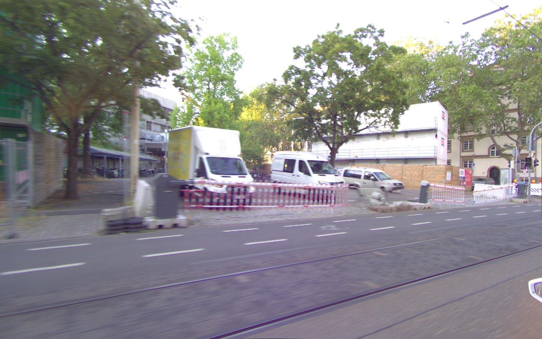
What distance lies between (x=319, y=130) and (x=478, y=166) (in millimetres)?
39181

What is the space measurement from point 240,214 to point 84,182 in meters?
12.3

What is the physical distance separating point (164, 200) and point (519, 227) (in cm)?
958

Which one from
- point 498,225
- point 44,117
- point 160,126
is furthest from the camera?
point 160,126

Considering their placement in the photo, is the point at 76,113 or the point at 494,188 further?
the point at 494,188

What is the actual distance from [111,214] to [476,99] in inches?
1403

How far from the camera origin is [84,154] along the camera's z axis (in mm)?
19712

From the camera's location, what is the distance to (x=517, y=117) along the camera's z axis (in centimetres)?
3485

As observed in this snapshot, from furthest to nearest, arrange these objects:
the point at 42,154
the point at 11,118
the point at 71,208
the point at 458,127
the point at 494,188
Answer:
1. the point at 458,127
2. the point at 494,188
3. the point at 11,118
4. the point at 42,154
5. the point at 71,208

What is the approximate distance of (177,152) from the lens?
1379 centimetres

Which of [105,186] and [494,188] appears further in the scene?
[494,188]

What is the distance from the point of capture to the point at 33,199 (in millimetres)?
9246

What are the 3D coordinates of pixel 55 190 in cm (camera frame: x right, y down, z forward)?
(-964, 80, 1230)

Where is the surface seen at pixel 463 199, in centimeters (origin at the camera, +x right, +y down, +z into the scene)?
(1114, 155, 1627)

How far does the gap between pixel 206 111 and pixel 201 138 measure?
1419cm

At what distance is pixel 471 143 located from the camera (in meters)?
44.7

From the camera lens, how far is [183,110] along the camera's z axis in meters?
25.6

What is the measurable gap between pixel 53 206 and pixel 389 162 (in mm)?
29199

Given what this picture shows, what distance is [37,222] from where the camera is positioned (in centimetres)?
709

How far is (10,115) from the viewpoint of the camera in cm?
1119

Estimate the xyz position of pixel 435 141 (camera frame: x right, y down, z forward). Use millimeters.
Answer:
(16625, -2948, 28493)

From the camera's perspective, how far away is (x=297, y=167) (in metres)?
15.5
